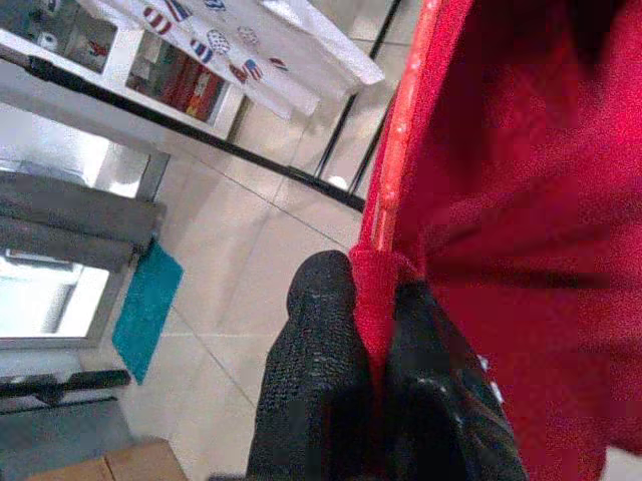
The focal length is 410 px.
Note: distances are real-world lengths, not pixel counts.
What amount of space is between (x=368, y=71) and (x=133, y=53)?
65.6cm

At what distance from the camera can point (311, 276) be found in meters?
0.073

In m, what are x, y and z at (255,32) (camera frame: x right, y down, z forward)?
(-0.128, -0.381, 0.739)

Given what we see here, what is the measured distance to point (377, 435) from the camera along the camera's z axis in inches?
2.49

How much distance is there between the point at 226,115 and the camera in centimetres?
131.6

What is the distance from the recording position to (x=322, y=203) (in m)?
1.103

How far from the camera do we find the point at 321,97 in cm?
90.9

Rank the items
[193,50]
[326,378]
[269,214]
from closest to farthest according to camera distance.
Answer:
[326,378]
[193,50]
[269,214]

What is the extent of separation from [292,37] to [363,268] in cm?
77.7

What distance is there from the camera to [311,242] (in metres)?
1.105

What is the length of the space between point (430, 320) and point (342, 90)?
883mm

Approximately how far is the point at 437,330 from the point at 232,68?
85.1 centimetres

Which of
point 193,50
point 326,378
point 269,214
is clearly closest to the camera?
point 326,378

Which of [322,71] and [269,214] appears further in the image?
[269,214]

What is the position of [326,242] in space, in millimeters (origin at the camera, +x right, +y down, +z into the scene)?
(4, 4, 1073)

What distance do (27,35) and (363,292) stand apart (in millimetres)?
1259

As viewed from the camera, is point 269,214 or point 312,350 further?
point 269,214

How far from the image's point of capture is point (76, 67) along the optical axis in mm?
1007

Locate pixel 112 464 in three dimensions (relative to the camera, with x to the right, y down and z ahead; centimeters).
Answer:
(-63.0, 66.5, 120.0)

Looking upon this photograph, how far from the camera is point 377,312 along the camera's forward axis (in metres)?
0.065

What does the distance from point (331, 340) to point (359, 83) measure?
875 mm

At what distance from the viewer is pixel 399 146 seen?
0.210 ft
